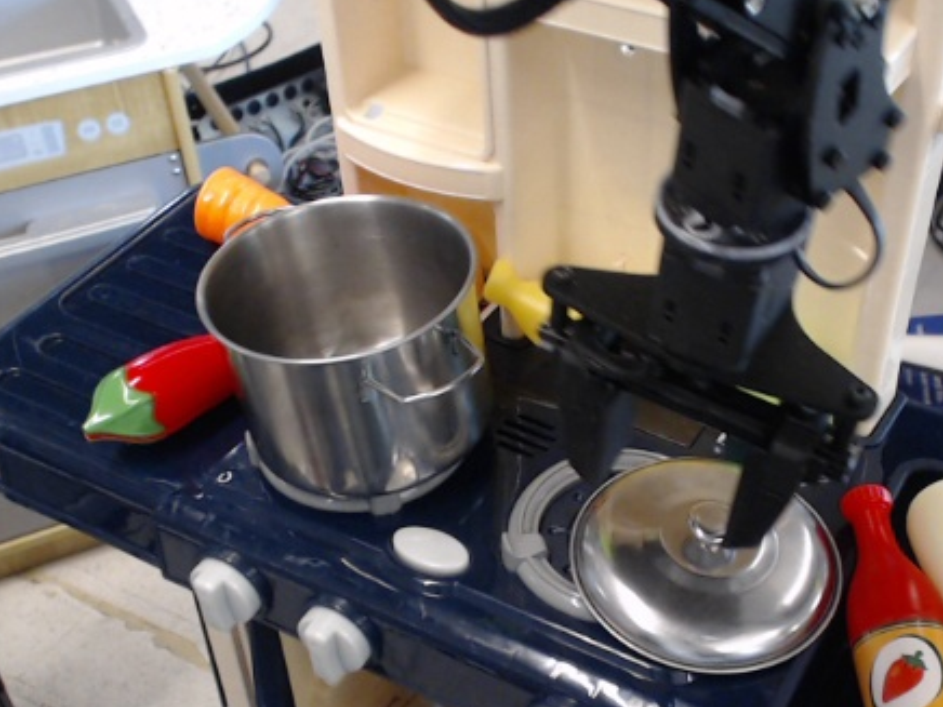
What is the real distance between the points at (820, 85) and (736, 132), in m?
0.028
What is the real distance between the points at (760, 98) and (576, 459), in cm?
14.0
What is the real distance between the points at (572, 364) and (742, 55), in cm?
10.2
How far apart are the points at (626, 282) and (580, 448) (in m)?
0.055
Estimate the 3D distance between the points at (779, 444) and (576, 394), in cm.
6.4
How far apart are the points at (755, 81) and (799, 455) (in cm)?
10.3
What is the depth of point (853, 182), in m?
0.329
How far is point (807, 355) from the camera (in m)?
0.368
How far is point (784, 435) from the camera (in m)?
0.367
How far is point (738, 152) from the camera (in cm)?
31.0
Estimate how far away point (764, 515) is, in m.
0.386
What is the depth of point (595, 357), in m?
0.385
